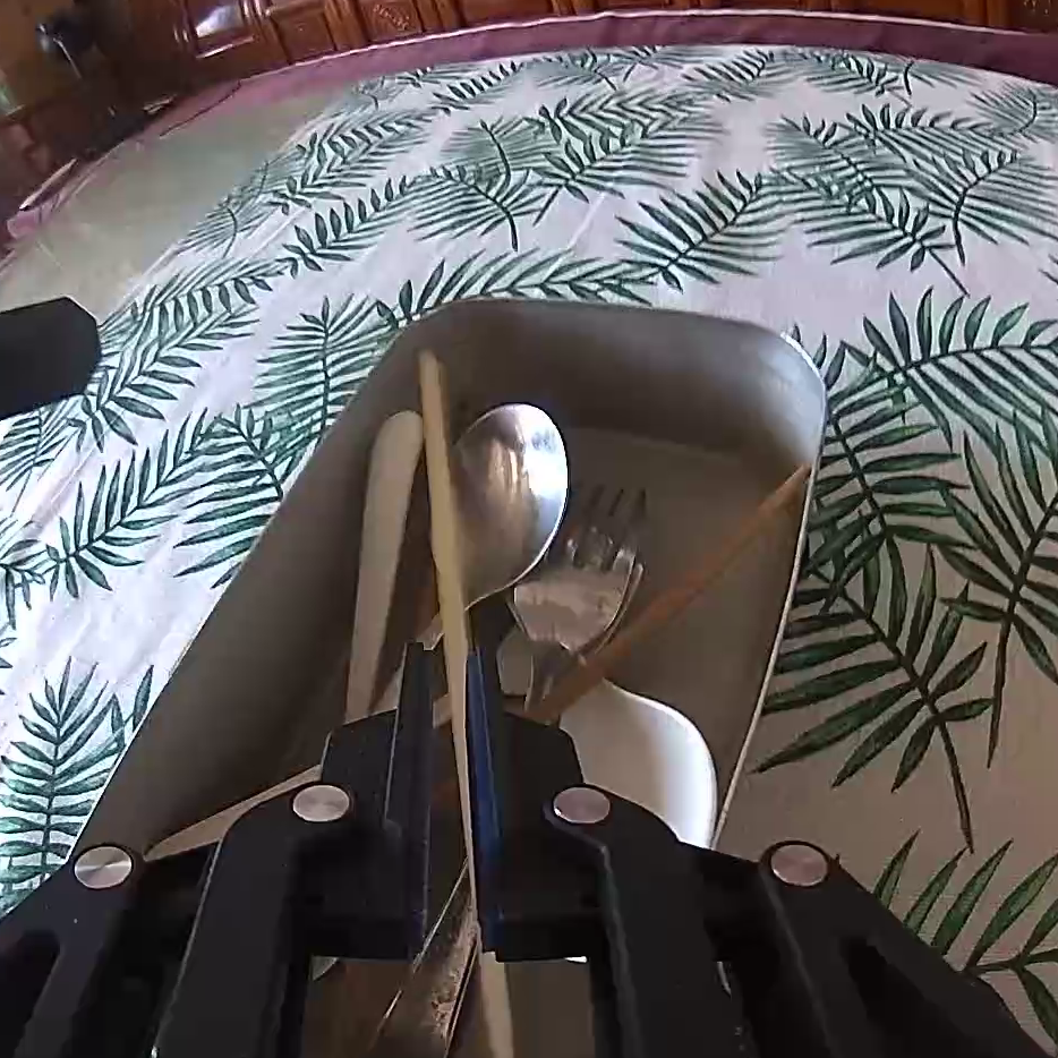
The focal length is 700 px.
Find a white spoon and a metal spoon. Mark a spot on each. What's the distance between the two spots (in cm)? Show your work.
White spoon: at (649, 745), depth ≈ 13.4 cm
Metal spoon: at (513, 491), depth ≈ 17.2 cm
Difference in the image plane ≈ 5.9 cm
Depth difference = 17.2 − 13.4 = 3.8 cm
Straight-line distance = √(difference in the image plane² + depth difference²) = √(5.9² + 3.8²) = 7.0 cm
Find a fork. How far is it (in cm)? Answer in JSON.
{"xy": [581, 570], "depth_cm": 16.7}
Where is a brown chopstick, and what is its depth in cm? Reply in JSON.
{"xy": [689, 587], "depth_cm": 17.5}
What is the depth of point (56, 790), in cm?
20.2
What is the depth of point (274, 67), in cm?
132.6
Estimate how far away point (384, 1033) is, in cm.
13.1
